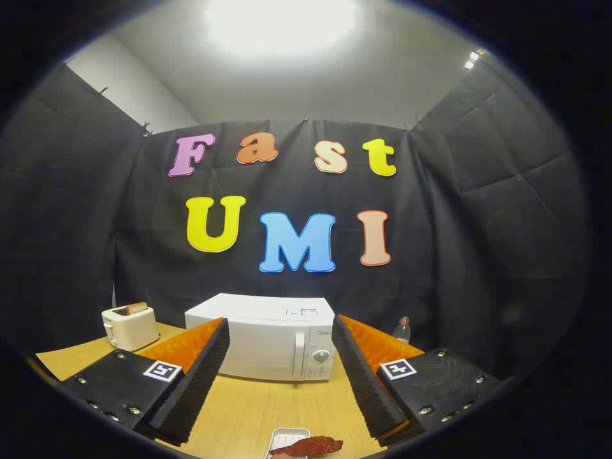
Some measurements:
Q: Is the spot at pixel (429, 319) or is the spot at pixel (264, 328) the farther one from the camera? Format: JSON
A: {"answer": "spot at pixel (429, 319)"}
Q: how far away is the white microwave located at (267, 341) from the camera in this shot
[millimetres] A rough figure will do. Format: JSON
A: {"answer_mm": 421}
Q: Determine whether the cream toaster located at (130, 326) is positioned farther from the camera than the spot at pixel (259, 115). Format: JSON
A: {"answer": false}
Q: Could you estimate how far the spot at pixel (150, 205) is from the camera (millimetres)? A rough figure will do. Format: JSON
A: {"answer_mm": 884}
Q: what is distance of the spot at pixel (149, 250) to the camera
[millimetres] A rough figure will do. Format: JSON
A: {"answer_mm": 831}
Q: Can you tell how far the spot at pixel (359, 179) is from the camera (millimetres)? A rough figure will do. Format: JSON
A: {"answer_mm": 1014}
